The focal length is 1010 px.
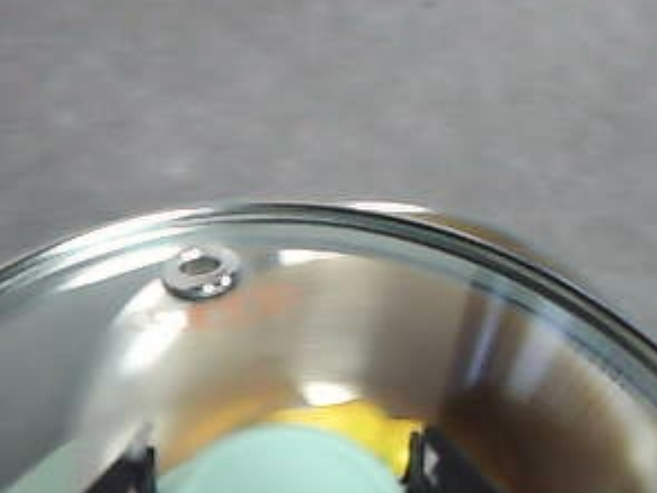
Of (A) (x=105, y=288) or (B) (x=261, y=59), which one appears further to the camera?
(B) (x=261, y=59)

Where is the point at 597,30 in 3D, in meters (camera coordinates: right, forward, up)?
(0.151, 0.575, 0.122)

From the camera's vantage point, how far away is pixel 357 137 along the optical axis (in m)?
0.503

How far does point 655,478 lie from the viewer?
15.9cm

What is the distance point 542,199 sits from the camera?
0.495 m

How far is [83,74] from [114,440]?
37.6 centimetres

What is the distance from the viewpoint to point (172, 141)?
48.3 centimetres

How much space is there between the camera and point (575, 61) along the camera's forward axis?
558 mm

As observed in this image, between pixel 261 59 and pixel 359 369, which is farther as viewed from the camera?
pixel 261 59

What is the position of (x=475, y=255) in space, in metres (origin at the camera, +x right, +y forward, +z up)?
(0.025, 0.177, -0.002)

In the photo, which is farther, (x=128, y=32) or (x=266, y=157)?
(x=128, y=32)

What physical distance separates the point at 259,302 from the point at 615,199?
0.366 m

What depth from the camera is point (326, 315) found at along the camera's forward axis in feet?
0.562

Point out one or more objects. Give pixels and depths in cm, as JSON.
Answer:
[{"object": "lid", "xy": [290, 429], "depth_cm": 11.1}]

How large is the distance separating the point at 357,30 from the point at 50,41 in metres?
0.163

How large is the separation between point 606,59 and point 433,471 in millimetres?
492

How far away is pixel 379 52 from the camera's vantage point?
541 millimetres

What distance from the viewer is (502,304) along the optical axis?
17.2cm
